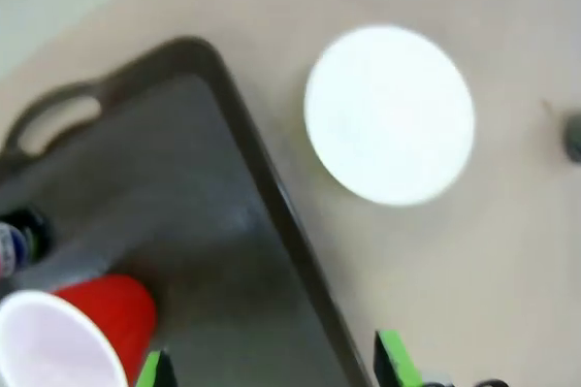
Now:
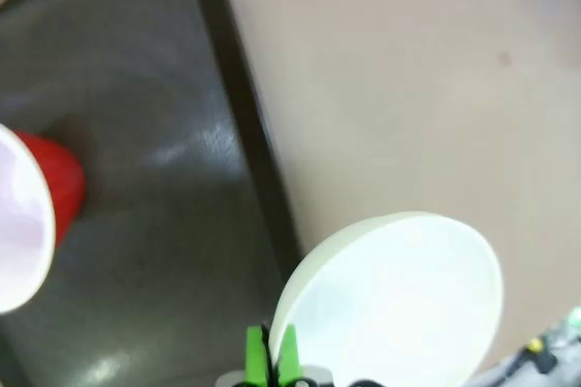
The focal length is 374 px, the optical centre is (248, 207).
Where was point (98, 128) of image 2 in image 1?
[159, 257]
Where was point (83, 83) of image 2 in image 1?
[137, 217]
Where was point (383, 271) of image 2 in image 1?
out of view
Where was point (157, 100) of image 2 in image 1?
[208, 227]
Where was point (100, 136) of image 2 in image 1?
[162, 264]
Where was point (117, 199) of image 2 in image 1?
[186, 316]
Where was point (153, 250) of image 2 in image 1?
[224, 356]
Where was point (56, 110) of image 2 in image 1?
[118, 243]
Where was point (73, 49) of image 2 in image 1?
[122, 186]
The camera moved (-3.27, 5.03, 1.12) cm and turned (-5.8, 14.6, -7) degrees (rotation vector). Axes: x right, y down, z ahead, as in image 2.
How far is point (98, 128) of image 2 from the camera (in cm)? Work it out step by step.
Same point in image 1: (159, 257)
Lens distortion: too large to triangulate
Depth by eye ≈ 22.9 cm
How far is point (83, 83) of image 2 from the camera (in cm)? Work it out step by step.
Same point in image 1: (137, 217)
Lens distortion: too large to triangulate
Depth by eye ≈ 22.0 cm
